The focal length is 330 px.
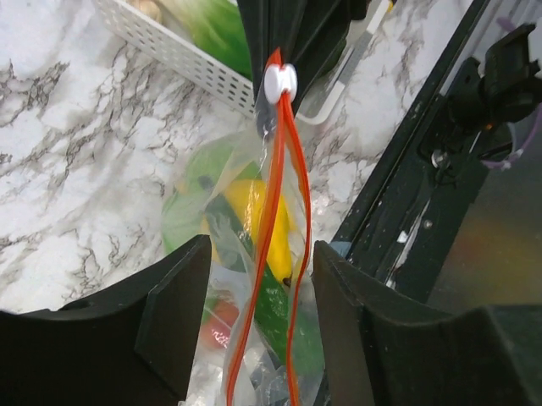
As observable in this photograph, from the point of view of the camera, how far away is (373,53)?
1.574 feet

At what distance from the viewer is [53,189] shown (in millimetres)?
353

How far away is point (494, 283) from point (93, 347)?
1.776 feet

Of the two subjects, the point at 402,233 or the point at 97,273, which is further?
the point at 402,233

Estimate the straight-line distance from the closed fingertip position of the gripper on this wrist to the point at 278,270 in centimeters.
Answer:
7.8

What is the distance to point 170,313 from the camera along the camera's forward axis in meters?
0.091

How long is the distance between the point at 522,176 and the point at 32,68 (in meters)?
0.678

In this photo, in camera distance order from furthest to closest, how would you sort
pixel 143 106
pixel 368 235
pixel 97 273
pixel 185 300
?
pixel 368 235
pixel 143 106
pixel 97 273
pixel 185 300

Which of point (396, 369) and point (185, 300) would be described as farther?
point (185, 300)

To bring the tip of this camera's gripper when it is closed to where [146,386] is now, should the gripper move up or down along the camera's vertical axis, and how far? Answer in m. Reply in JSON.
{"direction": "down", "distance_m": 0.023}

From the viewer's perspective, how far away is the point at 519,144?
514 mm

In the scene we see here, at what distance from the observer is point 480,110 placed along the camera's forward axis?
1.445 feet

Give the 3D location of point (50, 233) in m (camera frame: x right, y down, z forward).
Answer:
(-0.235, 0.028, 0.346)

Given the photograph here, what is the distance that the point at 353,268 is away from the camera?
10.6 centimetres

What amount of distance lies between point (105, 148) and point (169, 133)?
73mm

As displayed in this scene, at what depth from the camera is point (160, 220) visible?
374mm

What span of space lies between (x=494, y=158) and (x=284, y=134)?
483mm

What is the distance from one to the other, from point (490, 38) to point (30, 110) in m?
0.672

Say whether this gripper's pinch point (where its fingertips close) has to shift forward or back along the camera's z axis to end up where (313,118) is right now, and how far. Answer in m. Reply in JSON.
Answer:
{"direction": "forward", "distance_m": 0.197}

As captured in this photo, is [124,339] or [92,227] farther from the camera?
[92,227]

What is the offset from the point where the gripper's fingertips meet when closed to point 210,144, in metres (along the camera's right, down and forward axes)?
(-0.067, -0.093, 0.240)

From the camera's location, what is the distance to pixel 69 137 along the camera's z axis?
14.38 inches

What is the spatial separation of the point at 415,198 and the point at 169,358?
1.422 feet

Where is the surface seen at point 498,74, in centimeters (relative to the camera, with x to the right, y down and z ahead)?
(26.4, -15.5, 38.4)

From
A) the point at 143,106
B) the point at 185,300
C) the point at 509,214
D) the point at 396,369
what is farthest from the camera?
the point at 509,214

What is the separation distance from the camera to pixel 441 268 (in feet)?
1.470

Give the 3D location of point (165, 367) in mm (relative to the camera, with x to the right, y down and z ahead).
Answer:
(-29, 43, 87)
